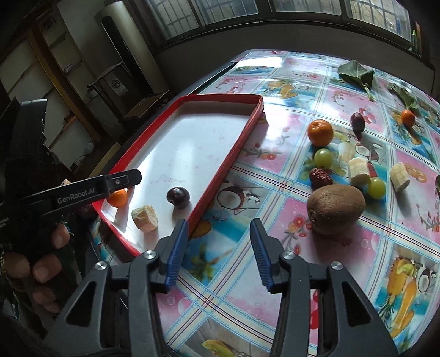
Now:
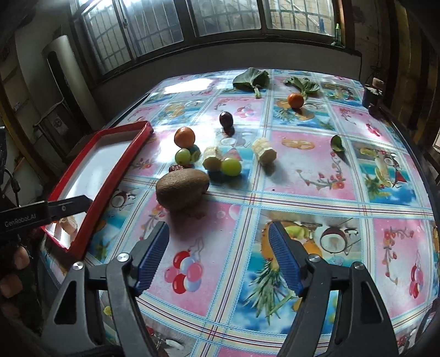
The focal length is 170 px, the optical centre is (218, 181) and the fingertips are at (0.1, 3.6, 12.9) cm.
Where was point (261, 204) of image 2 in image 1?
[394, 237]
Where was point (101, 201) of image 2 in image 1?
[209, 196]
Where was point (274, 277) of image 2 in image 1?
[387, 311]
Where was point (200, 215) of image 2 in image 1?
[346, 241]
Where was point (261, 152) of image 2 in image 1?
[402, 181]
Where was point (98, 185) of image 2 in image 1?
[192, 168]
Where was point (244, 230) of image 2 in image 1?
[380, 264]
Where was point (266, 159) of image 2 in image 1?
[401, 188]
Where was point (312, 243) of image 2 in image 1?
[415, 281]
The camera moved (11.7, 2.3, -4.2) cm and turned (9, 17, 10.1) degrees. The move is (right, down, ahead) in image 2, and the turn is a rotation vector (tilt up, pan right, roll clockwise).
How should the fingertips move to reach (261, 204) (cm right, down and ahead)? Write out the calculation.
In image 1: (394, 237)
Lens distortion: too large to triangulate
Depth ≈ 18.3 cm
Right of the camera ≈ 4.9 cm
Down from the camera ≈ 2.6 cm
From the fingertips = (right, down, depth) − fingertips = (4.9, 2.6, 18.3) − (0.1, 3.6, 12.9) = (4.8, -1.0, 5.4) cm
Between the fingers? no
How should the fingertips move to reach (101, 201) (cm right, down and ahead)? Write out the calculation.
In image 1: (209, 196)
Lens distortion: too large to triangulate
Depth ≈ 20.8 cm
Right of the camera ≈ -17.4 cm
Down from the camera ≈ 3.0 cm
From the fingertips = (right, down, depth) − fingertips = (-17.4, 3.0, 20.8) − (0.1, 3.6, 12.9) = (-17.5, -0.6, 7.9) cm
Between the fingers? no
